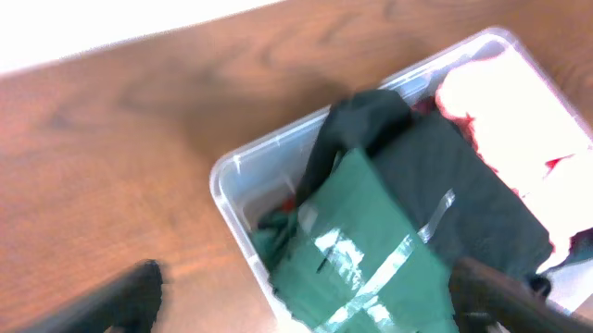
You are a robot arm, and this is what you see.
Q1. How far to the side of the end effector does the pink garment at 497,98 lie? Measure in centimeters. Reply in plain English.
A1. Close to 22.7cm to the right.

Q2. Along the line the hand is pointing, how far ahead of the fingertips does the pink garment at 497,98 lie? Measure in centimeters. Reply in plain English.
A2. About 27.2cm, forward only.

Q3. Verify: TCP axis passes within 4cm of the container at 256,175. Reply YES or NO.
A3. NO.

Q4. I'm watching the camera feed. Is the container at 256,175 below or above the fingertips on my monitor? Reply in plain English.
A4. In the photo, the container at 256,175 is above the fingertips.

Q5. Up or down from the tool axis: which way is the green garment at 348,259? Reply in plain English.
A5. Move the gripper down.

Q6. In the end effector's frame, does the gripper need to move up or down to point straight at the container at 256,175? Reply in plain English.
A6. Move down.

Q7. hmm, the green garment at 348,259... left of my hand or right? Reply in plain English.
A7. Right!

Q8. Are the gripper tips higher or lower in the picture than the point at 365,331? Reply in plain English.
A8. In the picture, the gripper tips appear higher than the point at 365,331.

